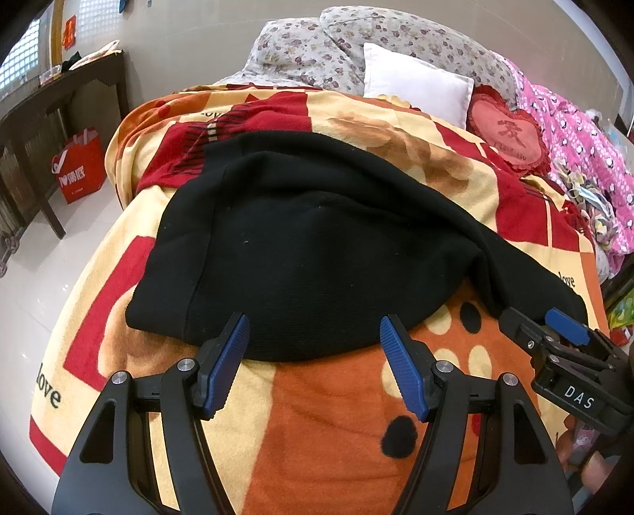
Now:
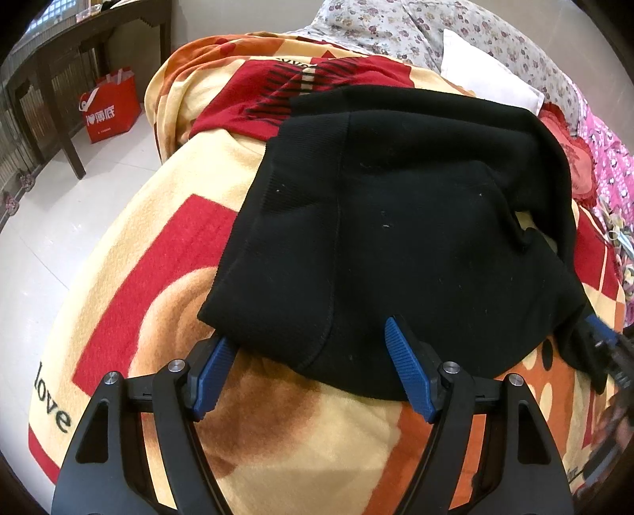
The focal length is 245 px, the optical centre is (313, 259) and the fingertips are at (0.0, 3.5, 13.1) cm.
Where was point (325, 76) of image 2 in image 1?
[224, 127]
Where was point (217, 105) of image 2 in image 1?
[152, 167]
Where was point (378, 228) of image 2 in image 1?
[240, 243]
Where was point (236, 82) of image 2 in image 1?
[164, 146]
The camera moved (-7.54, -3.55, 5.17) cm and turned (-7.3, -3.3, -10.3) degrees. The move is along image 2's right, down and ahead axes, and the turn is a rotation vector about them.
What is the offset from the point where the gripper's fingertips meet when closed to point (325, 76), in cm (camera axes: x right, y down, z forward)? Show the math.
In image 1: (224, 127)
Lens distortion: too large to triangulate
Depth ≈ 18.9 cm
Right of the camera ≈ 1.1 cm
Down from the camera ≈ -17.8 cm
Offset = (right, down, depth) - fingertips = (1.1, -17.8, 18.9) - (0.0, 3.5, 13.1) = (1.1, -21.3, 5.8) cm
Would the fingertips close on that exact spot? no
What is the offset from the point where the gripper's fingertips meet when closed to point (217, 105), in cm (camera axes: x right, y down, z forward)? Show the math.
In image 1: (152, 167)
Lens distortion: too large to triangulate
Depth ≈ 20.1 cm
Right of the camera ≈ -9.9 cm
Down from the camera ≈ -15.8 cm
Offset = (right, down, depth) - fingertips = (-9.9, -15.8, 20.1) - (0.0, 3.5, 13.1) = (-9.9, -19.3, 7.0) cm
Would the fingertips close on that exact spot? no
